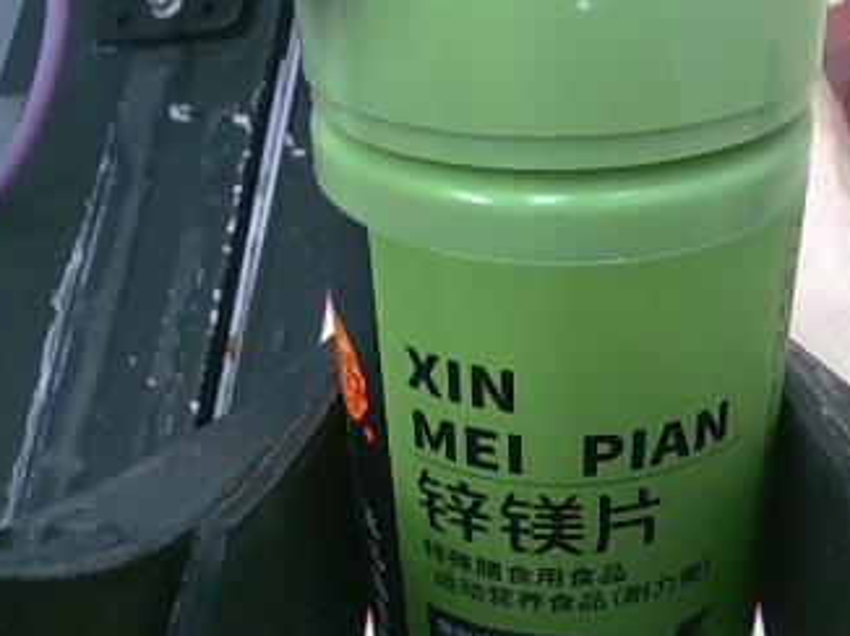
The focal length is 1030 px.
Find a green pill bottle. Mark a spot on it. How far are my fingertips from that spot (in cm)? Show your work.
Where the fingertips would meet: pixel (566, 345), depth ≈ 14.9 cm
Green pill bottle: pixel (564, 48), depth ≈ 7.7 cm
Ahead = object depth - fingertip depth = 7.7 - 14.9 = -7.2 cm
Right of the fingertips ≈ 0.1 cm
Down from the fingertips ≈ -3.1 cm
Straight-line distance = √(ahead² + right² + down²) = √((-7.2)² + 0.1² + (-3.1)²) = 7.8 cm
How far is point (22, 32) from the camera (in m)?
0.438
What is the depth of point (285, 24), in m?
0.410
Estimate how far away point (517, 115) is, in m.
0.079
